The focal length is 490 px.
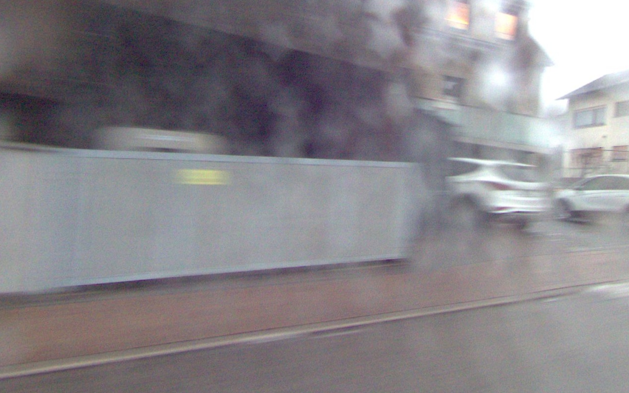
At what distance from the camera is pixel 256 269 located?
7.38m

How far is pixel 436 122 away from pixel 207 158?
4.76 meters

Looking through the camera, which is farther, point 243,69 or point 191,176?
point 243,69

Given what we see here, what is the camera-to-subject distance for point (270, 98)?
14.5 m

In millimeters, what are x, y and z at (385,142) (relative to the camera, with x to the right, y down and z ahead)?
(1300, -941, 8751)

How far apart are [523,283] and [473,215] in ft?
13.9

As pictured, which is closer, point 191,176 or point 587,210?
point 191,176

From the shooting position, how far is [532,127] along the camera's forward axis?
17449 mm

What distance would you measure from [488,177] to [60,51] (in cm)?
862

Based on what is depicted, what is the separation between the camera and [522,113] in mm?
19198

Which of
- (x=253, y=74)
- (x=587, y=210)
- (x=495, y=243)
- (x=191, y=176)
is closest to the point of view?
(x=191, y=176)

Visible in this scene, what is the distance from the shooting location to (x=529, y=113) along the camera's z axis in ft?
63.1

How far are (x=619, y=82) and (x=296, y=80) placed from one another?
26.5 meters

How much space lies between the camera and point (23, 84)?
5.98m

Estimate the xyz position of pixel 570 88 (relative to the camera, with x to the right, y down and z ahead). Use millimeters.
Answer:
(17867, -7245, 32518)

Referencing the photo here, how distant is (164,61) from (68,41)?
3712mm

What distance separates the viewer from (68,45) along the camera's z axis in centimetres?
615

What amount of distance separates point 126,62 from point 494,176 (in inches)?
338

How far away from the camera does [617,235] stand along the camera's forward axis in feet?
37.4

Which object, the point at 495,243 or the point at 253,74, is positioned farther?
the point at 253,74

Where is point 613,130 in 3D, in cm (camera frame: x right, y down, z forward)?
(1873, -398, 2895)

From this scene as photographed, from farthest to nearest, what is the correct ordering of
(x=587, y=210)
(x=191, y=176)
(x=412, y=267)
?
(x=587, y=210), (x=412, y=267), (x=191, y=176)

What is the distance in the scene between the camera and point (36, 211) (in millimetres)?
5964
